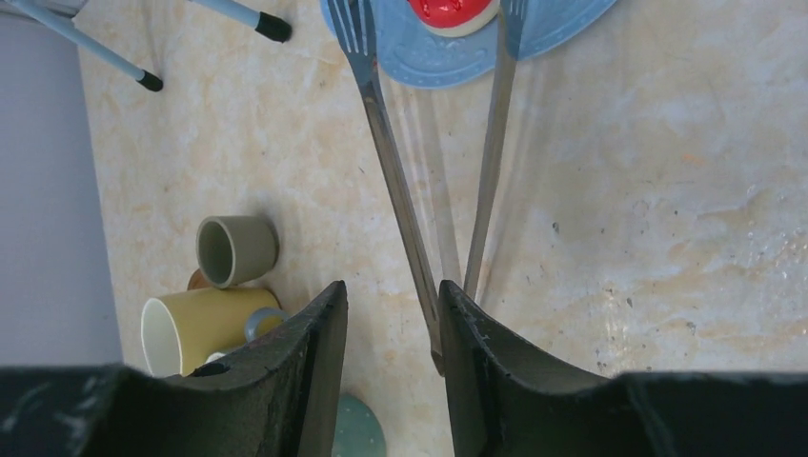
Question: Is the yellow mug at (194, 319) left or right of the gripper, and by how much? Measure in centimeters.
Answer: left: 16.6 cm

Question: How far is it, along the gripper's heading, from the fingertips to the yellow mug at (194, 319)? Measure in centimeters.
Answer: 8.0 cm

